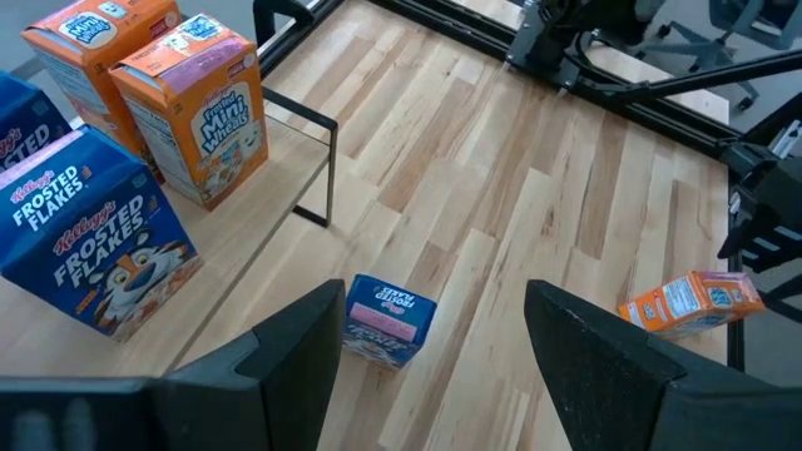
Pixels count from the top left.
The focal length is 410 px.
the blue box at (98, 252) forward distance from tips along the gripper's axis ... 9 cm
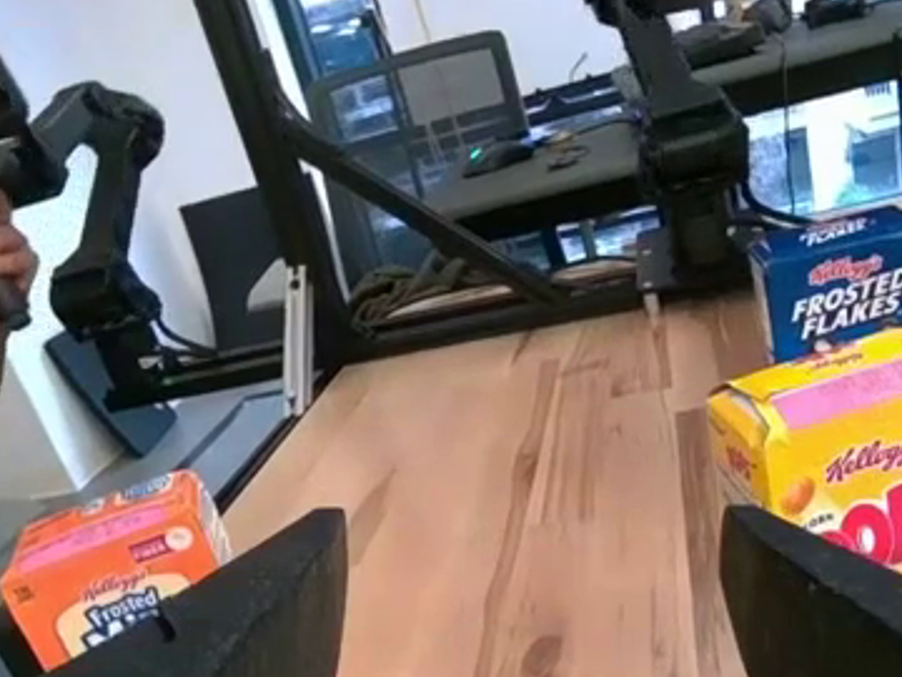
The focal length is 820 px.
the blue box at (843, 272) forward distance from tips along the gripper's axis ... 28 cm
